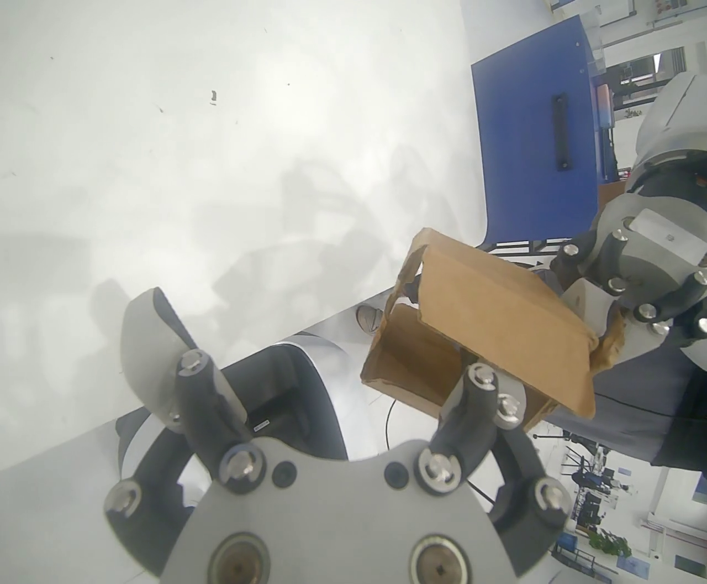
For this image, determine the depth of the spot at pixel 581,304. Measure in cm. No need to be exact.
13 centimetres
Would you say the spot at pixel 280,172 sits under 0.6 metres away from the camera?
Yes
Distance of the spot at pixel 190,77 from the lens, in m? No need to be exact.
0.19 metres
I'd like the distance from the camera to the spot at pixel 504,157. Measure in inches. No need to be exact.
22 inches
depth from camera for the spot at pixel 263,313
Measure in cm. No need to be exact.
24 centimetres
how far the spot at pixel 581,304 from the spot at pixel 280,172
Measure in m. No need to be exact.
0.24 metres
